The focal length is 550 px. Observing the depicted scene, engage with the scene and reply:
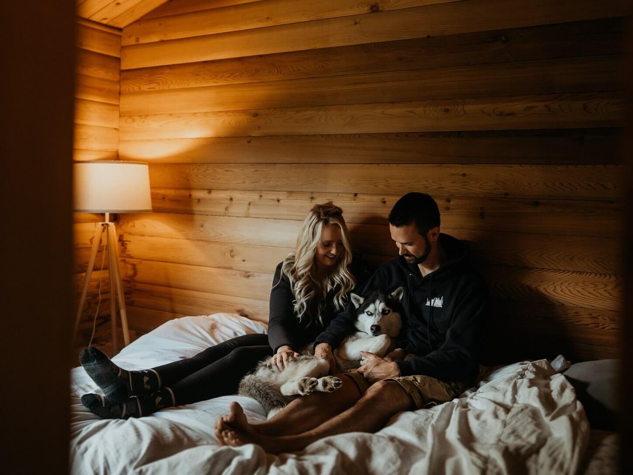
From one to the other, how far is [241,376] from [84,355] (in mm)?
578

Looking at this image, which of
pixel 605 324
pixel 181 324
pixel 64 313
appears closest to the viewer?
pixel 64 313

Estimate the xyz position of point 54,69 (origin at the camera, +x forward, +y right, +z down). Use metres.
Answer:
(0.49, -0.23, -0.15)

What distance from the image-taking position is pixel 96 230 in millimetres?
3192

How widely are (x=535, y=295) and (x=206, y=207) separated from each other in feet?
5.97

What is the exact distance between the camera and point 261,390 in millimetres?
1863

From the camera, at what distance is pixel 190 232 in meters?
3.23

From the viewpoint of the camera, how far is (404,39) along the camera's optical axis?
248cm

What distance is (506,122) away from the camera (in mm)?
2251

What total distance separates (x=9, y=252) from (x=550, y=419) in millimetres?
1450

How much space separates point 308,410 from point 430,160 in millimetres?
1278

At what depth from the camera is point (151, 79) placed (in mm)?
3340

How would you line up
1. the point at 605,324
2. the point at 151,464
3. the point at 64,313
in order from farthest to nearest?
the point at 605,324 > the point at 151,464 > the point at 64,313

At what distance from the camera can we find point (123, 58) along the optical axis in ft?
11.3

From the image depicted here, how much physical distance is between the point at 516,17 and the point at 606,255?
3.37 ft

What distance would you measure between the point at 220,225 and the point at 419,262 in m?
1.32

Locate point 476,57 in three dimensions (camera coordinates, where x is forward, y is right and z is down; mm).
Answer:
(2309, 687, -772)

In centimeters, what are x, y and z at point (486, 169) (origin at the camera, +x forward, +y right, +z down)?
(231, 72, -29)

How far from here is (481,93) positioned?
7.57ft

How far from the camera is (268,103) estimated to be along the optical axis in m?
2.90

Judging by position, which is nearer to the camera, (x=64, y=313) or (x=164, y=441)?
(x=64, y=313)

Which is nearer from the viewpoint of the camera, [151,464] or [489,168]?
[151,464]
